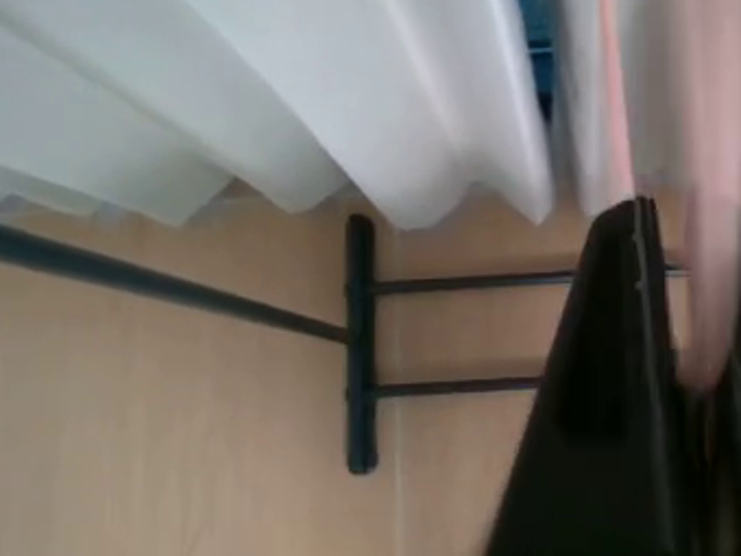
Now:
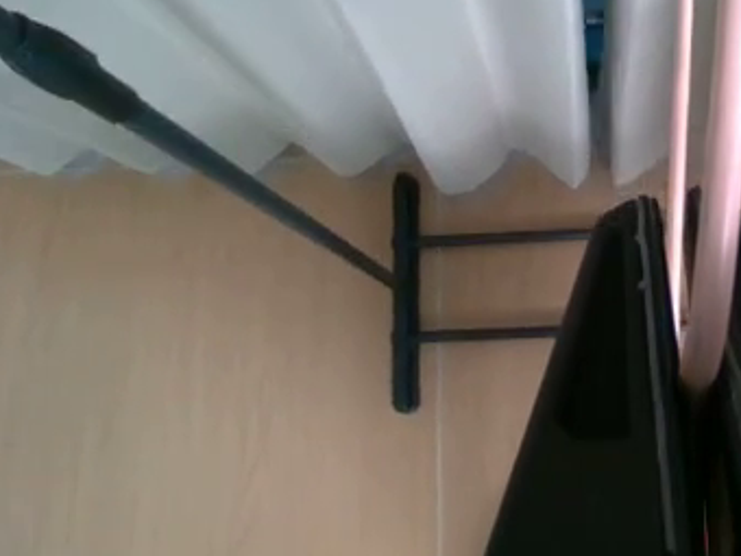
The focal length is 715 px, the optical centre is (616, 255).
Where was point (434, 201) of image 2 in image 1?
[390, 242]
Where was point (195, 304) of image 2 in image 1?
[132, 357]
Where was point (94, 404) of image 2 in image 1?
[20, 470]
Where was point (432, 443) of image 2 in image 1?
[391, 506]
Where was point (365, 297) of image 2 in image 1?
[317, 347]
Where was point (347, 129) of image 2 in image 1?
[285, 167]
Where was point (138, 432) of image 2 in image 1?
[69, 500]
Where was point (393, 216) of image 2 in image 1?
[346, 261]
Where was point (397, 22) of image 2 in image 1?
[327, 71]
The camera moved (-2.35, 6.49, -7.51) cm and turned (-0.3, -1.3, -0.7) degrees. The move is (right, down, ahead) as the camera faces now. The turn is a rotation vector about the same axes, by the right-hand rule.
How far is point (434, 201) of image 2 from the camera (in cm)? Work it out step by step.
Match in image 1: (390, 242)
Lens distortion: small
With the camera's turn undone = (390, 242) rotated by (0.3, 1.3, 0.7) degrees = (408, 236)
Shift in y = 236 − 201 = 35 px
Pixels from centre = 236 − 255 = -19 px
Depth = (focal length × move down − pixels from centre × move ahead) / shift = (715 × 6.49 − (-19) × (-7.51)) / 35 = (4640.35 − 142.69) / 35 = 4497.66 / 35 = 128.5 cm
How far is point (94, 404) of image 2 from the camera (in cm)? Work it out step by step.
Match in image 1: (20, 470)
Lens distortion: too large to triangulate
Depth by eye ≈ 118.8 cm
